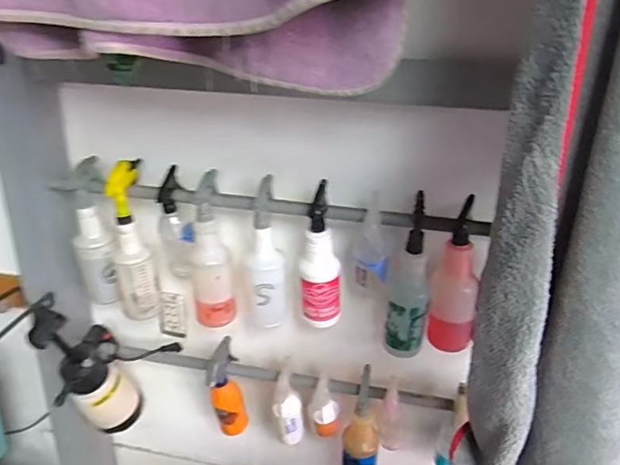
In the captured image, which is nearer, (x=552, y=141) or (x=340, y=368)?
(x=552, y=141)

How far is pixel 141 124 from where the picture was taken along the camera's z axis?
1087mm

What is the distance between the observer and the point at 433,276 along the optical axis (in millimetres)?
880

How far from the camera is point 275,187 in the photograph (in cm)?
113.1

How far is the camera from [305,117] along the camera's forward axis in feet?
3.40

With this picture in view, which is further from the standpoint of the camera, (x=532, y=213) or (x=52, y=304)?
(x=52, y=304)

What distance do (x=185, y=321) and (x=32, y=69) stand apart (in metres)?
0.62

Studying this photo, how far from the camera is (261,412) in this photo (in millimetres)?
1193

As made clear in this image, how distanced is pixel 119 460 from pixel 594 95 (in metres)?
1.47

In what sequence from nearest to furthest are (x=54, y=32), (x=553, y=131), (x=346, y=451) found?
(x=553, y=131) < (x=54, y=32) < (x=346, y=451)

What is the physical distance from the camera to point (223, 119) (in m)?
1.08

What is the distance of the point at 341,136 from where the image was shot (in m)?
1.01

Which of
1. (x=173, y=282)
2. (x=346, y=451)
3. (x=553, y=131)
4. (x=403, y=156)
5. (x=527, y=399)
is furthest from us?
(x=173, y=282)

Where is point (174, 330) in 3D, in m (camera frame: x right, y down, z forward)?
(-0.331, 0.241, 1.181)

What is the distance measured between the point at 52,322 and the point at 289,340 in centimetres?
48.7

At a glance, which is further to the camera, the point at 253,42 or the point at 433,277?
the point at 433,277

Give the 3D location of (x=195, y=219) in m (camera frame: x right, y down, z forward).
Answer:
(-0.221, -0.025, 0.936)

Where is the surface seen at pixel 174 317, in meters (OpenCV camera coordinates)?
(-0.328, 0.206, 1.170)

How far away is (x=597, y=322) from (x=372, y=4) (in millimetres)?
369

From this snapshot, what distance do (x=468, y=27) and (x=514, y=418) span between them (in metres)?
0.57

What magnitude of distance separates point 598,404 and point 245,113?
34.30 inches

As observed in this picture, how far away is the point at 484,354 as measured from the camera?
1.641 feet

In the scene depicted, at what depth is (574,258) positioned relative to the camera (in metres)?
0.42
